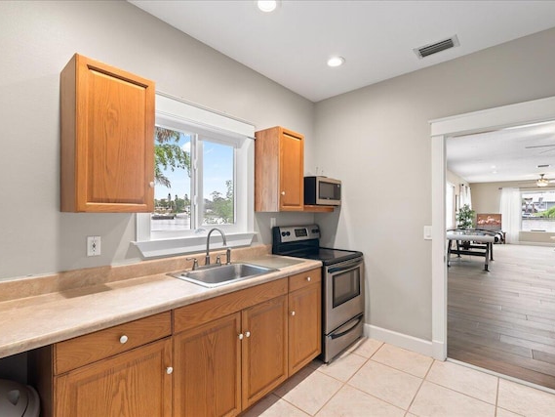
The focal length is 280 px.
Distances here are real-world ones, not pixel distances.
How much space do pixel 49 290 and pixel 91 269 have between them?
8.4 inches

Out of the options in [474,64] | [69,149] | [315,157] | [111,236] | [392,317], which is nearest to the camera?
[69,149]

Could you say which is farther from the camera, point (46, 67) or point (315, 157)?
point (315, 157)

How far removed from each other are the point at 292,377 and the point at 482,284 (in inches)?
181

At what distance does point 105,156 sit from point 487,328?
13.5 ft

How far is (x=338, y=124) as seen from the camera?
3288mm

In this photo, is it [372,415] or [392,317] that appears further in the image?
[392,317]

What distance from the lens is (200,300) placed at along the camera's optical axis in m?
1.55

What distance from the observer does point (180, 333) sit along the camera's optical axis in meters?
1.48

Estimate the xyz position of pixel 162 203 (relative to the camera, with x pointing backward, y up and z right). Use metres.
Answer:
(-2.19, 0.04, -0.89)

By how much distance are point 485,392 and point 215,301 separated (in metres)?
2.16

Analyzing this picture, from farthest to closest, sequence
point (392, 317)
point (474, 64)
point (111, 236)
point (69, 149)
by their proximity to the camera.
point (392, 317), point (474, 64), point (111, 236), point (69, 149)

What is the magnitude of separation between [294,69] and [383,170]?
4.51 ft

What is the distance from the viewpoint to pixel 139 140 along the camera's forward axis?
1654 millimetres

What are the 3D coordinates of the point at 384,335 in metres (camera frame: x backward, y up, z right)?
(-2.89, -1.33, 1.12)

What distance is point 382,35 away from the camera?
7.17ft

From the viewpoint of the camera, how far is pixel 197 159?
241 centimetres

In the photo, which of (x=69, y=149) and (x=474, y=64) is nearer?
(x=69, y=149)

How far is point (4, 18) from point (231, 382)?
2332mm

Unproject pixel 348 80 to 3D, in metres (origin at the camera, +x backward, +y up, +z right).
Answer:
(-2.94, 1.35, 0.76)

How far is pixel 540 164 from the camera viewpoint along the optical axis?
24.5 ft

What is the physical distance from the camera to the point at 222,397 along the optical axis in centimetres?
168

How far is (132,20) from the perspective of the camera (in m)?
1.91
